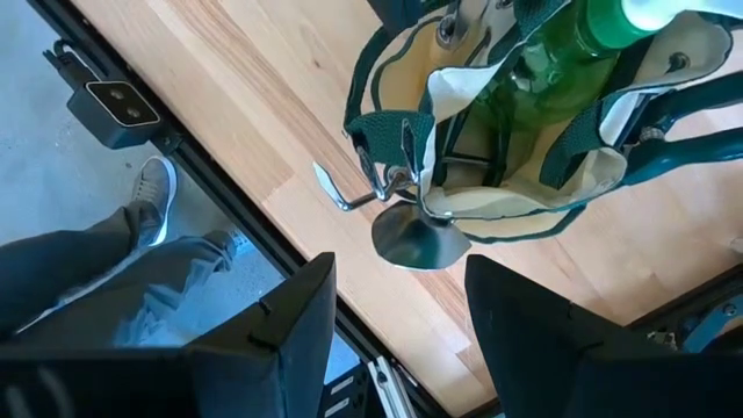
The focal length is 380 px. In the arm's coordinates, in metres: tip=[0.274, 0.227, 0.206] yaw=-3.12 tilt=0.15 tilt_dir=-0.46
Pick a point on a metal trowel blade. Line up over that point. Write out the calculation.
Metal trowel blade: at (419, 237)
Going straight down, the gripper lands at: (413, 203)
Offset right in the image ~ 0.004 m
Offset up in the image ~ -0.014 m
Image right, in the arm's axes = (cos(yaw), sin(yaw)) = (cos(-3.12), sin(-3.12)) = (-1.000, -0.022)
Image up, in the arm's axes = (-sin(yaw), cos(yaw)) = (0.022, -1.000)
Move = offset right * image right + offset up * image up = 0.004 * (-1.000, -0.022) + (-0.014) * (0.022, -1.000) = (-0.004, 0.014) m
New position = tip + move = (0.274, 0.227) + (-0.004, 0.014) = (0.270, 0.241) m
Distance to move = sqrt((-0.004)**2 + 0.014**2) = 0.015 m
Already lined up (within 0.02 m)? 0.015 < 0.02, so yes
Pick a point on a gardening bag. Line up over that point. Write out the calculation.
Gardening bag: at (499, 215)
Going straight down, the gripper lands at: (413, 203)
Offset right in the image ~ 0.043 m
Offset up in the image ~ -0.009 m
Image right, in the arm's axes = (cos(yaw), sin(yaw)) = (cos(-3.12), sin(-3.12)) = (-1.000, -0.022)
Image up, in the arm's axes = (-sin(yaw), cos(yaw)) = (0.022, -1.000)
Move = offset right * image right + offset up * image up = 0.043 * (-1.000, -0.022) + (-0.009) * (0.022, -1.000) = (-0.043, 0.008) m
New position = tip + move = (0.274, 0.227) + (-0.043, 0.008) = (0.231, 0.235) m
Distance to move = sqrt((-0.043)**2 + 0.008**2) = 0.044 m
Already lined up (within 0.02 m)? 0.044 >= 0.02, so no
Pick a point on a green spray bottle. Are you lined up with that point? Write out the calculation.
Green spray bottle: at (546, 70)
Going straight down, the gripper lands at: (413, 203)
Offset right in the image ~ 0.069 m
Offset up in the image ~ 0.063 m
Image right, in the arm's axes = (cos(yaw), sin(yaw)) = (cos(-3.12), sin(-3.12)) = (-1.000, -0.022)
Image up, in the arm's axes = (-sin(yaw), cos(yaw)) = (0.022, -1.000)
Move = offset right * image right + offset up * image up = 0.069 * (-1.000, -0.022) + 0.063 * (0.022, -1.000) = (-0.068, -0.065) m
New position = tip + move = (0.274, 0.227) + (-0.068, -0.065) = (0.206, 0.162) m
Distance to move = sqrt((-0.068)**2 + (-0.065)**2) = 0.094 m
Lined up (within 0.02 m)? 0.094 >= 0.02, so no
